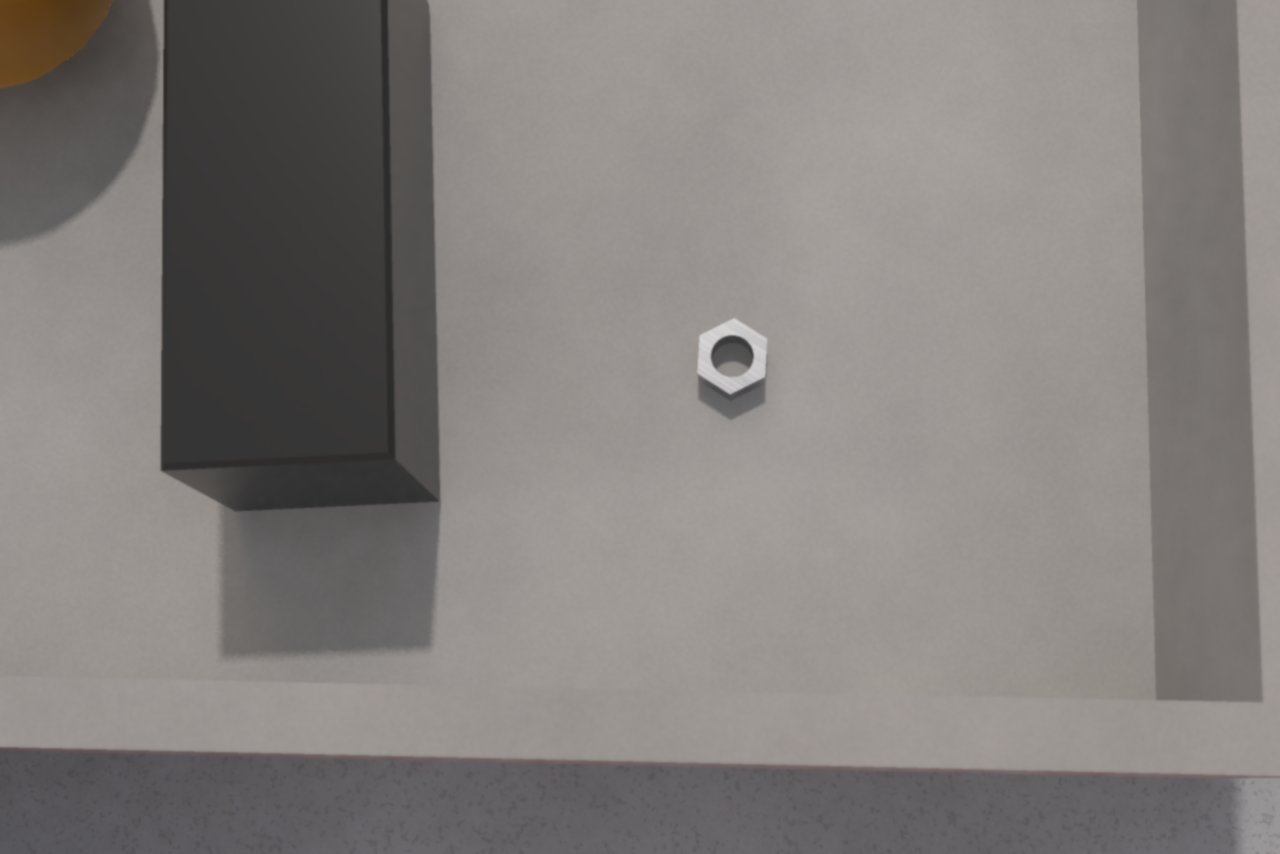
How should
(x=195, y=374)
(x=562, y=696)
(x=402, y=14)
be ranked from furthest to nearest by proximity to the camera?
(x=402, y=14), (x=195, y=374), (x=562, y=696)

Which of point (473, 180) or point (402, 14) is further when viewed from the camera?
point (473, 180)

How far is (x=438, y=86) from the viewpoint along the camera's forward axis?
379 mm

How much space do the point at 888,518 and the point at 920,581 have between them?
1.3cm

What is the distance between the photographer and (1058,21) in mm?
375

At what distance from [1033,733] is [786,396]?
0.339 ft

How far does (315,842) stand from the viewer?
1.166 ft

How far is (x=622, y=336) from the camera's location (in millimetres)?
367

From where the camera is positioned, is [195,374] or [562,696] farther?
[195,374]

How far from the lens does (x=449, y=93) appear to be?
0.379 meters

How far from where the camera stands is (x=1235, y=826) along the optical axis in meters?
0.348

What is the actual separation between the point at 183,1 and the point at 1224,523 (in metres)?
0.197

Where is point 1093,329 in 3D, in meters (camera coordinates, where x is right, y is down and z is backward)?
(0.087, -0.019, -0.363)

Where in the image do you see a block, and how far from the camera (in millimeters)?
(299,253), 321 millimeters

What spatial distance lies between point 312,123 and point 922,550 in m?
0.137

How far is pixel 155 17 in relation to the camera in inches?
15.15

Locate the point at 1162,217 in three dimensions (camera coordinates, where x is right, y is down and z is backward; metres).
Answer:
(0.097, -0.039, -0.349)

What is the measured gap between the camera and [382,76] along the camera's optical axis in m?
0.327
